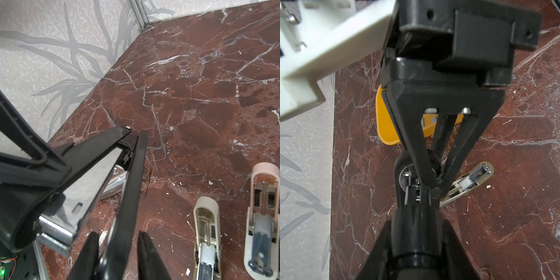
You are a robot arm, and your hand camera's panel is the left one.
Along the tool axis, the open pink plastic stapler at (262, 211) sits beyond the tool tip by 2.8 in.
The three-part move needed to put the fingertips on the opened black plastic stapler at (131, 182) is 0.4 in right, 1.0 in up and 0.6 in forward.
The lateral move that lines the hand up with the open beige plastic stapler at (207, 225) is 3.9 in right.
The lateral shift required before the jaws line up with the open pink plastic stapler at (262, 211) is 6.3 in right.
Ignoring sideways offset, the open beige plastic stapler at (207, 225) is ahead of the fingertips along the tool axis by 2.6 in.
